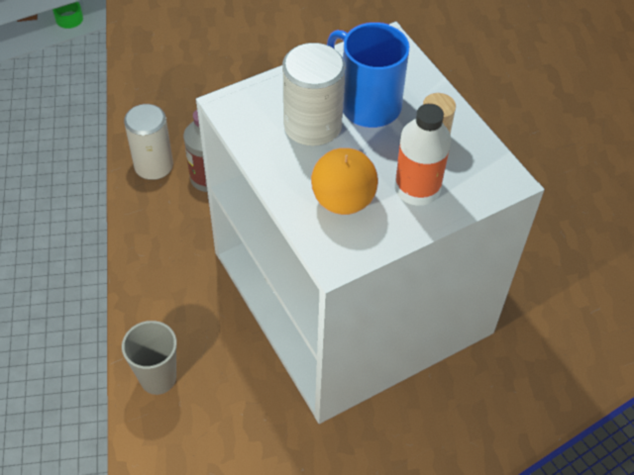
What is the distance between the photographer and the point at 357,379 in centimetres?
128.7

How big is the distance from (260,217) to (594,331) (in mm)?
545

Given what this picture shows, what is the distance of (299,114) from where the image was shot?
112.3cm

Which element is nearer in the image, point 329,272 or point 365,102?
point 329,272

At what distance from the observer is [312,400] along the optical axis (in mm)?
1347

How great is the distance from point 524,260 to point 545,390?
0.23 metres

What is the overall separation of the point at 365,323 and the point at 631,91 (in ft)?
2.80

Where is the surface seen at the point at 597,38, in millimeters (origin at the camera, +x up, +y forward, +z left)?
(384, 1806, -540)

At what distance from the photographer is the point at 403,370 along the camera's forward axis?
135.3 cm

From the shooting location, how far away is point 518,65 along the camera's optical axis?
69.24 inches

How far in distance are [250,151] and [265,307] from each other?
34.4 centimetres

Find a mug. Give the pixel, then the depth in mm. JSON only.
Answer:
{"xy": [369, 85], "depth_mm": 1129}

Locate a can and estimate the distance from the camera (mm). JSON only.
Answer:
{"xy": [313, 94], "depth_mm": 1090}

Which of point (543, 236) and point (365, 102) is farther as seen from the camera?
point (543, 236)

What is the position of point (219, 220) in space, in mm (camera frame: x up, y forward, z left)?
(26, 1419, 147)

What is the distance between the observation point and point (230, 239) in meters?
1.48

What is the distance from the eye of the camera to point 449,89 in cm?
123.1

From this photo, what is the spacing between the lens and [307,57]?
1.10 meters

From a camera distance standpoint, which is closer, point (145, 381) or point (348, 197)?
point (348, 197)
